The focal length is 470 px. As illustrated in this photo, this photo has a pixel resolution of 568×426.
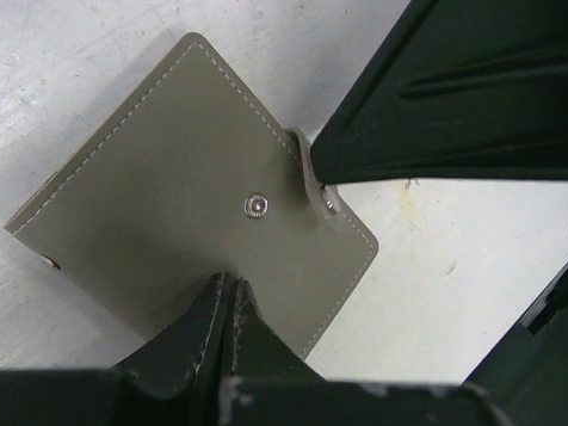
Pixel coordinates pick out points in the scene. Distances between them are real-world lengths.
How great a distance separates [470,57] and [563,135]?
27 millimetres

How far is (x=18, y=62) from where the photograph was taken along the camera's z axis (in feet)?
0.419

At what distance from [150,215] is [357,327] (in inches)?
4.17

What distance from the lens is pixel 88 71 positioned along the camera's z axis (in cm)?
13.7

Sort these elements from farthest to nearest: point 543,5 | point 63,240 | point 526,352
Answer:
point 526,352
point 63,240
point 543,5

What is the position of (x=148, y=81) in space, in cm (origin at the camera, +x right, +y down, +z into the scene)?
(-3.9, -3.7, 13.2)

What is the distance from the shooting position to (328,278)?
169 mm

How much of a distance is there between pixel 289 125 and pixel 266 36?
3.2 centimetres

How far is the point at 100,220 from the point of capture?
0.127 meters

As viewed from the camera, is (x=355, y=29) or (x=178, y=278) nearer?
(x=178, y=278)

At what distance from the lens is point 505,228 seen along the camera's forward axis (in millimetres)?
242

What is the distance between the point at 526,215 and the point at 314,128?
0.137 metres

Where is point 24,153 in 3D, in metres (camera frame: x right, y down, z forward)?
(-0.075, -0.017, 0.130)

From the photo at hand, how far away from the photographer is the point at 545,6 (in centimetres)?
10.1

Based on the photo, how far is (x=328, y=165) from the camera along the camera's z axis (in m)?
0.138

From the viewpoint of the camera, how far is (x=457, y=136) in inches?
4.77

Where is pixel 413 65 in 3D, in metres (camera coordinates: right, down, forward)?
(0.031, -0.035, 0.116)

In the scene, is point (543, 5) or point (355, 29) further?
point (355, 29)

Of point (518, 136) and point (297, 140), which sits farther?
point (297, 140)

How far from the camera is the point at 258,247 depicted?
15.4 centimetres

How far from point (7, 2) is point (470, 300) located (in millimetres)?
223

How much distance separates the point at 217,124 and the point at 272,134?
1.9cm

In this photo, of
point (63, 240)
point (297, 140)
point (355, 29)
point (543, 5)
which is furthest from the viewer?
point (355, 29)
